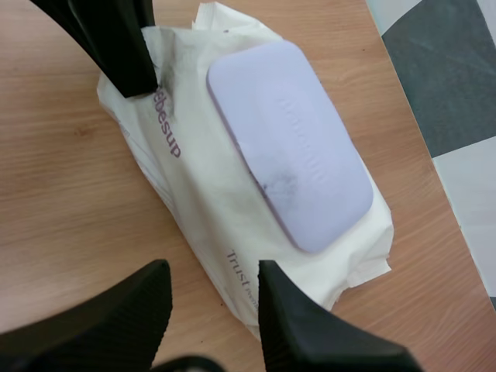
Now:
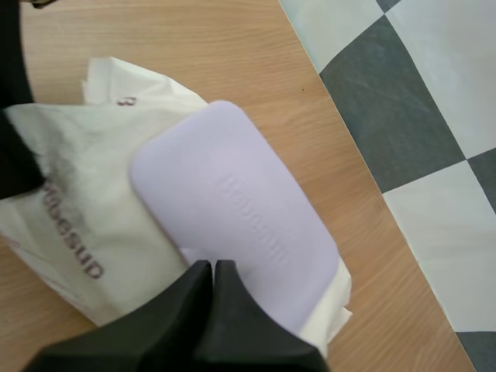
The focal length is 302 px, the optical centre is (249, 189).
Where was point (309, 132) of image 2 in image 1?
[366, 92]
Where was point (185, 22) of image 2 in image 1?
out of view
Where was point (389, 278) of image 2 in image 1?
[429, 236]
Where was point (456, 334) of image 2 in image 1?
[490, 298]
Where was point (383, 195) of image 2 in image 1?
[432, 160]
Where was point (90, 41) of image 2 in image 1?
out of view
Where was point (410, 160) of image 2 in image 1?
[466, 124]
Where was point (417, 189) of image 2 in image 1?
[469, 154]
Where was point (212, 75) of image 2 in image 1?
[280, 28]
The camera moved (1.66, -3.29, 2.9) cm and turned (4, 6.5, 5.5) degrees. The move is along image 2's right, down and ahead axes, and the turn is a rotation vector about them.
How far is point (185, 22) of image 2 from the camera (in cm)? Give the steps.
Same point in image 1: out of view, so can't triangulate
Depth by eye ~ 28.7 cm
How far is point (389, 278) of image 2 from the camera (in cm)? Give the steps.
Same point in image 1: (429, 236)
Lens distortion: small
With the camera's turn undone = (429, 236) rotated by (-4, -6.5, -5.5) degrees = (391, 239)
Parallax in y = 239 - 278 = -39 px
Pixels from centre = 239 - 189 = 50 px
Depth = (focal length * move down - pixels from centre * move ahead) / parallax = (302 * (-3.29) - 50 * 2.9) / (-39) = (-993.58 - 145) / (-39) = -1138.58 / (-39) = 29.2 cm
